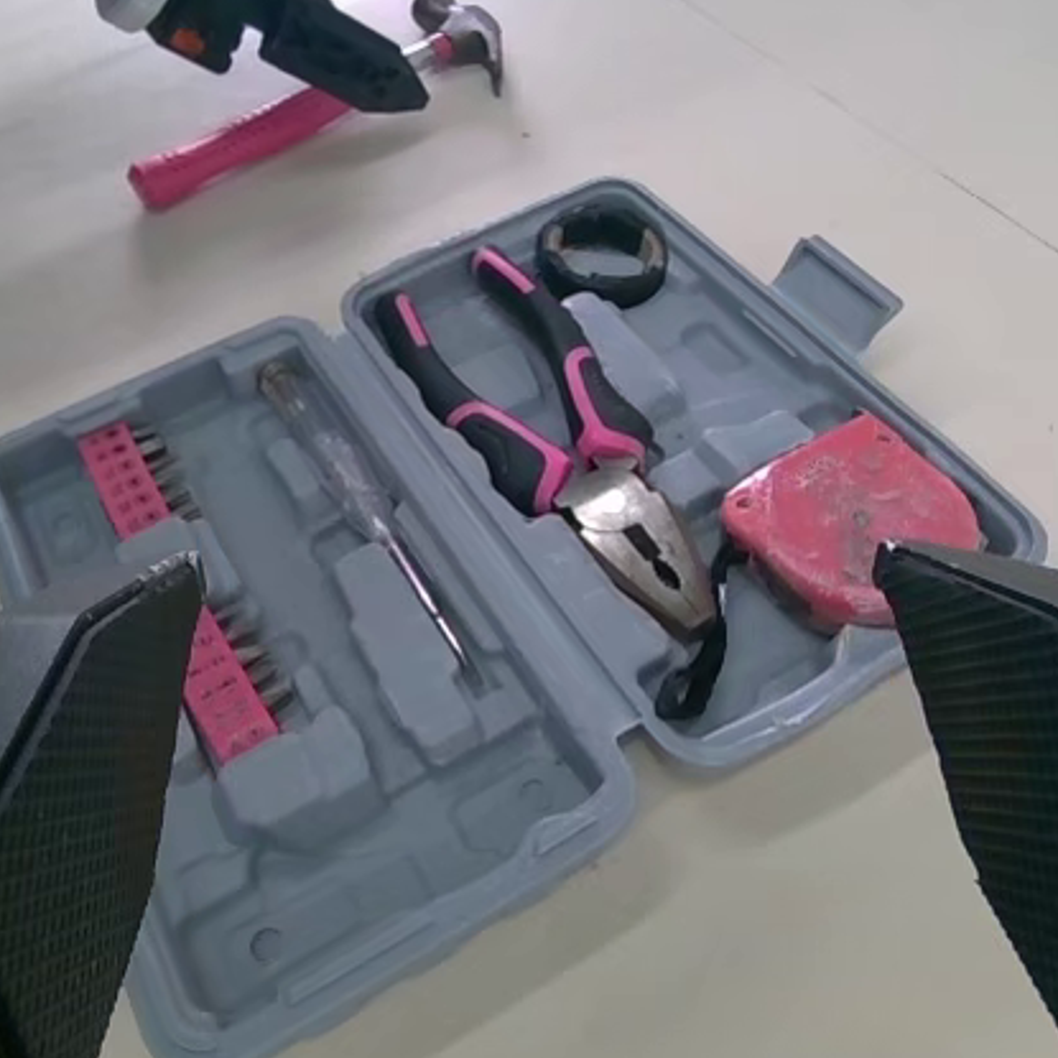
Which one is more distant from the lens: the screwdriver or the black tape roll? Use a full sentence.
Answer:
Of the screwdriver and the black tape roll, the one farther from the camera is the black tape roll.
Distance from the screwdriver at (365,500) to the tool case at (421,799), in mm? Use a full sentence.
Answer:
The real-world distance between the tool case at (421,799) and the screwdriver at (365,500) is approximately 88 millimeters.
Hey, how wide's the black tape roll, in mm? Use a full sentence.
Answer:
A grasp on the black tape roll requires a jaw opening of about 45 millimeters.
